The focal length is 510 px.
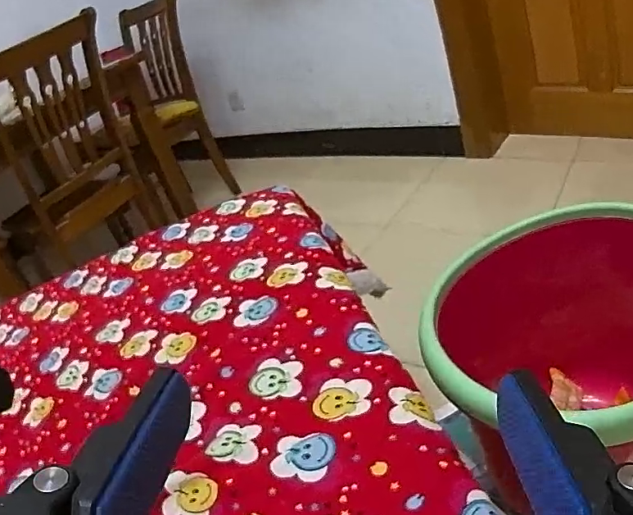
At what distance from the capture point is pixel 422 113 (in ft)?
5.979

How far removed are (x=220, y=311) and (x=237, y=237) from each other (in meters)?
0.134

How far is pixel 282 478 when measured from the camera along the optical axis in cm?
26.8

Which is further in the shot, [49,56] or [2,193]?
[2,193]

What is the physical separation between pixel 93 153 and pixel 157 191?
0.507 meters

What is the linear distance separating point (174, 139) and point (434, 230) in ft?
3.487

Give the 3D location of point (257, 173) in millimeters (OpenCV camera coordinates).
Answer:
(-273, -383, 2300)

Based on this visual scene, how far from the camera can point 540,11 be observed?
1493 millimetres

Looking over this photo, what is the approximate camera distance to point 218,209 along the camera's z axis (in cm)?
62.4

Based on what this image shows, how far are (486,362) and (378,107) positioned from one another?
62.58 inches

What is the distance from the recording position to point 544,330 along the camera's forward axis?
497mm

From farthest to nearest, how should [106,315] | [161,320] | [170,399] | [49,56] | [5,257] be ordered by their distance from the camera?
1. [5,257]
2. [49,56]
3. [106,315]
4. [161,320]
5. [170,399]

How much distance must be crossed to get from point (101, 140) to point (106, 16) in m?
1.529

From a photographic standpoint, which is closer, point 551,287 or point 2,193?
point 551,287

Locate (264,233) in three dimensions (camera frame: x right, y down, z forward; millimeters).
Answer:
(-55, -25, 534)

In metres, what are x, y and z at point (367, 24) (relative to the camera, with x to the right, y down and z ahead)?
(0.178, -0.854, 1.717)

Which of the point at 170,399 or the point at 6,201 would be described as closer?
the point at 170,399

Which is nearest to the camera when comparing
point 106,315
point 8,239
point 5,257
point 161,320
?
point 161,320

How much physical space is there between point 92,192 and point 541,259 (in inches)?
52.81

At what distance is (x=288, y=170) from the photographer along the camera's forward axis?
2214 millimetres

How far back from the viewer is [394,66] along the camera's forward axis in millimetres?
1768

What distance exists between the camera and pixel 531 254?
1.500 ft

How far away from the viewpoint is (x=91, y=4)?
8.238 feet
